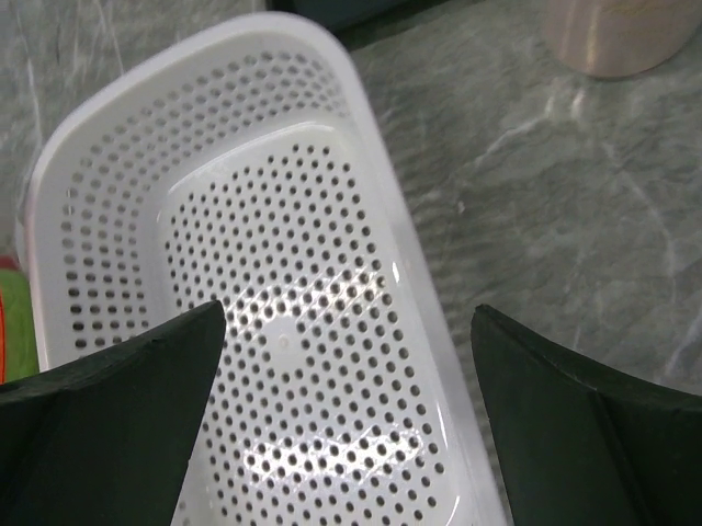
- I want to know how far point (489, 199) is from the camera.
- 0.272 m
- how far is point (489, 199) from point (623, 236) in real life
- 0.078 m
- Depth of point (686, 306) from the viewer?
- 0.234 m
